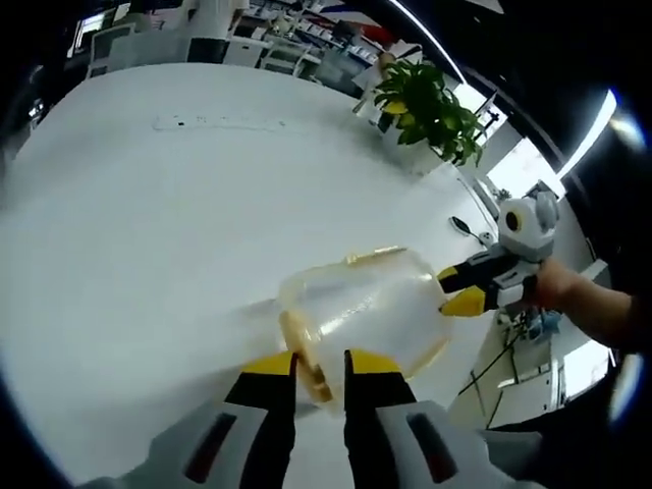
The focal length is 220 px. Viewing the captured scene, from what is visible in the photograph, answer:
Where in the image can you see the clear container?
(362, 311)

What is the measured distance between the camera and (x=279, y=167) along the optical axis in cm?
31.2

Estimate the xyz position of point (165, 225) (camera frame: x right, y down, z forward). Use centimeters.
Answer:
(-16.3, -2.7, 17.9)

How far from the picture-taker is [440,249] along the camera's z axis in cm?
43.1

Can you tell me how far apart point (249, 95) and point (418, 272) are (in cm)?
56.2

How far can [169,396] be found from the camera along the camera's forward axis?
0.351 ft

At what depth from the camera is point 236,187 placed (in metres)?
0.250

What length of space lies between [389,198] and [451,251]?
209 mm

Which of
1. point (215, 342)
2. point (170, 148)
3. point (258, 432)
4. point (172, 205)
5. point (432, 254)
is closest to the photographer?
point (258, 432)

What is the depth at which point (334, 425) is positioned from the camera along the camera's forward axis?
6.09 inches

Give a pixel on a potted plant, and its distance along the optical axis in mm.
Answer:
[428, 108], 417 mm

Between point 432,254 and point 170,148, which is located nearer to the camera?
point 170,148

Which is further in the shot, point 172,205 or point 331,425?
point 172,205

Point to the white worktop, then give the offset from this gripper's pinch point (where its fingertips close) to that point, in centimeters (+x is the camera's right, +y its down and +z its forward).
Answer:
(153, 224), offset (-17.4, -7.9, 4.7)

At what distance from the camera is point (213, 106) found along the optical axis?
33.2cm

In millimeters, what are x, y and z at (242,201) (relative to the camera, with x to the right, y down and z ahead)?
(-97, -61, 244)

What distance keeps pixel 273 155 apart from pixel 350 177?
15.4cm

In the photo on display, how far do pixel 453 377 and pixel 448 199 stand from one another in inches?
25.71

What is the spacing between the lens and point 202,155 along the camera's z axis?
0.251 m

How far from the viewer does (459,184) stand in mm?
1039

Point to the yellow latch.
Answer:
(304, 351)
